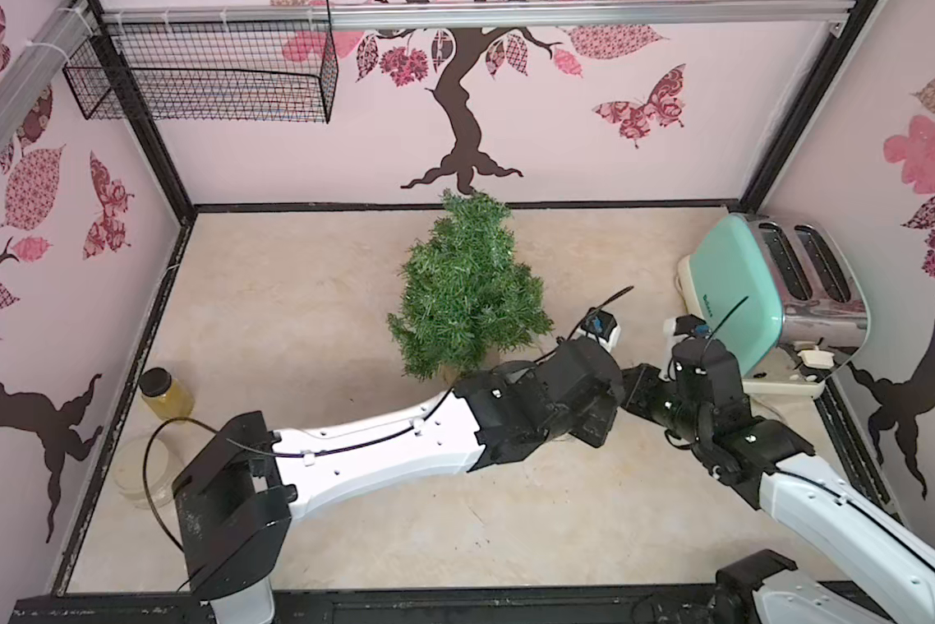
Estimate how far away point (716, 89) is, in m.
1.110
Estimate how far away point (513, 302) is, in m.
0.781
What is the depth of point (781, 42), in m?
1.035
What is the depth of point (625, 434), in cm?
92.4
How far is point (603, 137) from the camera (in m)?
1.175
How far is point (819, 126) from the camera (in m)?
1.087
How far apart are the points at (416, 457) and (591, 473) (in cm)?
48.5
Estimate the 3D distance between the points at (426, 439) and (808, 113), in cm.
97.7
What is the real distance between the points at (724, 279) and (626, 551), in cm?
41.7
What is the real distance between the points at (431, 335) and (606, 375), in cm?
27.8
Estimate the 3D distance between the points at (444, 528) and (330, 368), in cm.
31.5
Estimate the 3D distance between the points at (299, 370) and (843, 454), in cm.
87.0
